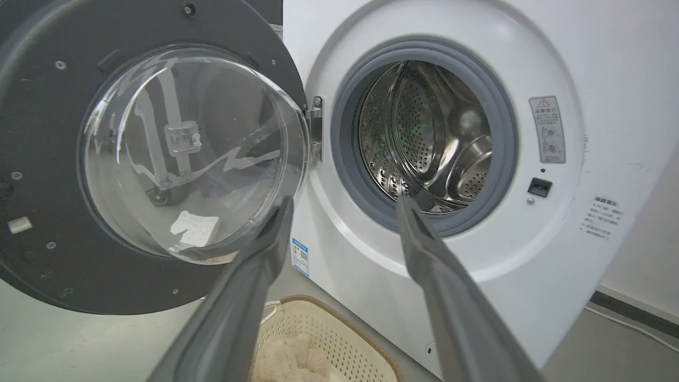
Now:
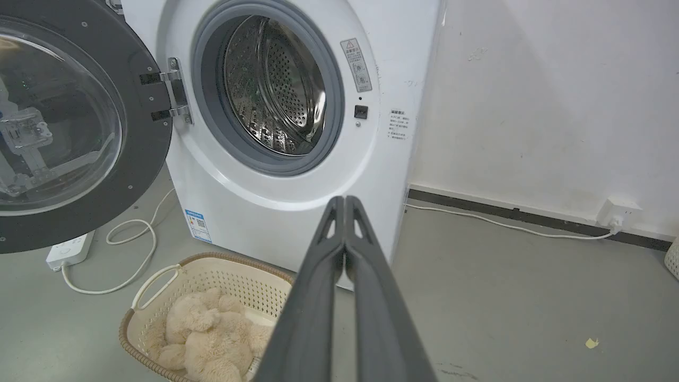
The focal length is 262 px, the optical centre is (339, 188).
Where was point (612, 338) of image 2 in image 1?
out of view
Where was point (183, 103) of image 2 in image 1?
[318, 140]
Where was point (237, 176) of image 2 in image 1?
[352, 221]
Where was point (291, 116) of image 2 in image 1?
[411, 160]
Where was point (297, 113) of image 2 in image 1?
[419, 157]
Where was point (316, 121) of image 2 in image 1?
[440, 169]
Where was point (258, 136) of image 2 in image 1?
[376, 177]
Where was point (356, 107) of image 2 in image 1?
[534, 180]
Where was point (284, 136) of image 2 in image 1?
[400, 179]
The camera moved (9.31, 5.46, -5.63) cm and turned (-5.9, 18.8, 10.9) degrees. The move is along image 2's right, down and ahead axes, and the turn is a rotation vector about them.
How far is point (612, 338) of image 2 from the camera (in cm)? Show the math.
Match in image 1: out of view, so can't triangulate
Estimated depth ≈ 59.6 cm
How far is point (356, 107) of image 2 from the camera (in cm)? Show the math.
Match in image 1: (534, 180)
Lens distortion: small
With the camera's turn undone = (534, 180) rotated by (5.9, -18.8, -10.9) degrees = (419, 132)
Disparity in x = 419 - 356 = 63 px
Pixels from centre = 419 - 339 = 80 px
Depth = (focal length × move right - pixels from centre × move ahead) / disparity = (262 × 9.31 - 80 × (-5.63)) / 63 = (2439.22 - (-450.4)) / 63 = 2889.62 / 63 = 45.9 cm
